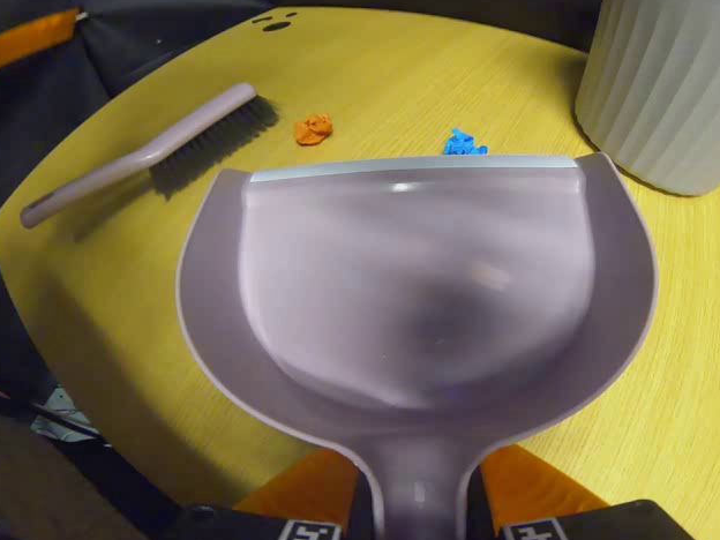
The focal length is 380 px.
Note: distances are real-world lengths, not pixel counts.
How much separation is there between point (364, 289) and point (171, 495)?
22.0 centimetres

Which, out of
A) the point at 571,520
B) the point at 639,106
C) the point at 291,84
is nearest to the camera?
the point at 571,520

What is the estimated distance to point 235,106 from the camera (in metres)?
0.308

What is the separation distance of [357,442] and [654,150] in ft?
1.069

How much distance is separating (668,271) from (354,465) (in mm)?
277

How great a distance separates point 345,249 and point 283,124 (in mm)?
256

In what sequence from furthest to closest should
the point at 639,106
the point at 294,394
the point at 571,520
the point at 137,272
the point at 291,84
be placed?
the point at 291,84 → the point at 137,272 → the point at 639,106 → the point at 294,394 → the point at 571,520

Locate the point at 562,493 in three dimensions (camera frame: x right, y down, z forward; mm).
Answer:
(56, 75, 77)

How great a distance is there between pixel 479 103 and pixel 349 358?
1.082 ft

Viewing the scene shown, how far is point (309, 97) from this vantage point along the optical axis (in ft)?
1.250

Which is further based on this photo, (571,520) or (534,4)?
(534,4)

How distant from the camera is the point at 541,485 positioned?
0.084 metres

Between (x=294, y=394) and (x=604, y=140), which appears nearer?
(x=294, y=394)

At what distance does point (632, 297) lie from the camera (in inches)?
4.56

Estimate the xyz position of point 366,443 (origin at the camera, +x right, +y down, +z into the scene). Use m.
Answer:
(0.000, 0.069, 0.117)

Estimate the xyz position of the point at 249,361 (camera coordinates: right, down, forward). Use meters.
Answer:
(-0.049, 0.044, 0.151)

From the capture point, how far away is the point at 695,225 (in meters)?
0.230

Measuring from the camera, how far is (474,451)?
0.342 ft

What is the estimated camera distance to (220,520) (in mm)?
68

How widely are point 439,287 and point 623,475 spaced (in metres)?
0.190

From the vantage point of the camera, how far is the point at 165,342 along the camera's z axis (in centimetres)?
24.9

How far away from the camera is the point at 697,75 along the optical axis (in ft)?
0.443

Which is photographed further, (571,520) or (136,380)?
(136,380)
